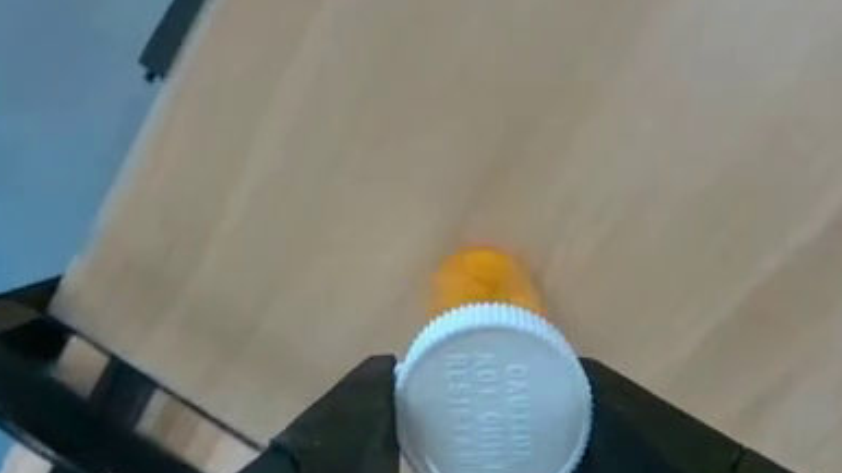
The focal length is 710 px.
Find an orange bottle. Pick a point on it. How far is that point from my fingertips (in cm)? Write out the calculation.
Where the fingertips would meet: at (495, 393), depth ≈ 11.0 cm
Orange bottle: at (489, 395), depth ≈ 8.7 cm
Forward = object depth - fingertip depth = 8.7 - 11.0 = -2.3 cm
Right of the fingertips ≈ -0.3 cm
Down from the fingertips ≈ -0.4 cm
Distance = sqrt(forward^2 + right^2 + down^2) = sqrt((-2.3)^2 + (-0.3)^2 + (-0.4)^2) = 2.4 cm
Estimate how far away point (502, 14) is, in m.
0.137
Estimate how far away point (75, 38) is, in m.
1.182
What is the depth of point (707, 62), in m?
0.134
